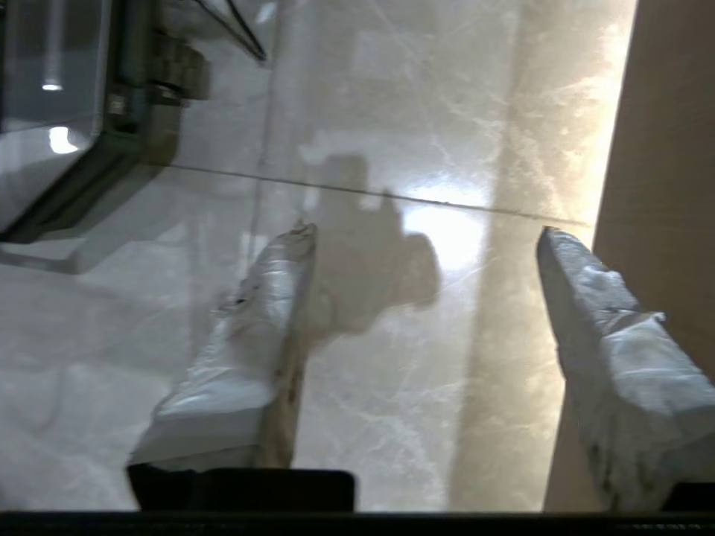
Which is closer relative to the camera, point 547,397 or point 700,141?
point 700,141

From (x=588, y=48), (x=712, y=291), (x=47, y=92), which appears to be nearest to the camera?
(x=712, y=291)

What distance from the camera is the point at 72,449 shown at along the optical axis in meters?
0.769

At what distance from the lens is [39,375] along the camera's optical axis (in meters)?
0.761

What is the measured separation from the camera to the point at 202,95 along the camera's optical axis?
0.683 m

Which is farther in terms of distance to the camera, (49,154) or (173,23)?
(173,23)

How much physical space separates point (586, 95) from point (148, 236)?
0.652m

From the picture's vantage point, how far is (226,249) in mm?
712

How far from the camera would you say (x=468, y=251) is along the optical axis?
68.2cm

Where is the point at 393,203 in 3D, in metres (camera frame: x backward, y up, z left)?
(-0.684, 0.092, -0.051)

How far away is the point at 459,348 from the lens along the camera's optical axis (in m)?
0.700

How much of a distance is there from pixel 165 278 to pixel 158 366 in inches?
5.34

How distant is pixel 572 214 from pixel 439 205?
18.9cm

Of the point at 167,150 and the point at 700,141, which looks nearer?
the point at 700,141

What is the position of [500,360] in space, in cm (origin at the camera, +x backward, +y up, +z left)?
(-69.7, -13.6, -21.0)

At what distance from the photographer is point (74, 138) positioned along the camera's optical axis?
0.461m

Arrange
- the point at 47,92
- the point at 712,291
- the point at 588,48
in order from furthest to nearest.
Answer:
the point at 588,48 → the point at 47,92 → the point at 712,291

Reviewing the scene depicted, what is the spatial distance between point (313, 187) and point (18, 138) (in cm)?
33.8

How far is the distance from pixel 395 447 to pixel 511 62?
22.81 inches

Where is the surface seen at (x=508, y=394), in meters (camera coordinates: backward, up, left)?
(-0.702, -0.188, -0.224)

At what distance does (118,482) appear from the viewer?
30.29 inches

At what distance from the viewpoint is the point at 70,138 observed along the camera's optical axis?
0.461 m

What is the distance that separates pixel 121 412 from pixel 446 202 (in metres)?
0.583
